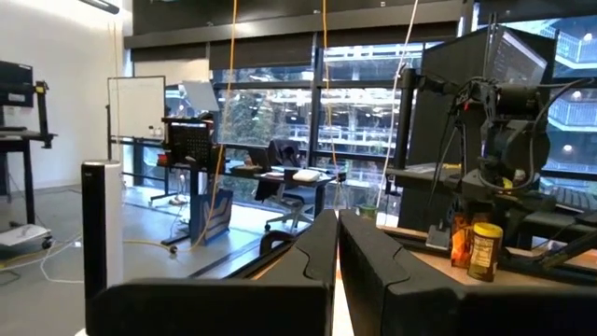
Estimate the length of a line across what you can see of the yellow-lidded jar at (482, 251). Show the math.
Actual size ~ 4.5 cm
Edges: (473, 249), (497, 254)
Size in the image = sqrt((497 - 473)**2 + (254 - 249)**2) = 25 px
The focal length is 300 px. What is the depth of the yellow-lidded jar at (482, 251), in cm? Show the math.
Distance = focal length * actual size / size in the image = 300 * 4.5 / 25 = 54.0 cm
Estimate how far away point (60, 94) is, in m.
3.947
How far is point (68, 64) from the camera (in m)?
4.004
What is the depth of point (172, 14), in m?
4.285
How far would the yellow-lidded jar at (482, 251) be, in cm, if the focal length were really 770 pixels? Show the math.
Distance = focal length * actual size / size in the image = 770 * 4.5 / 25 = 138.6 cm
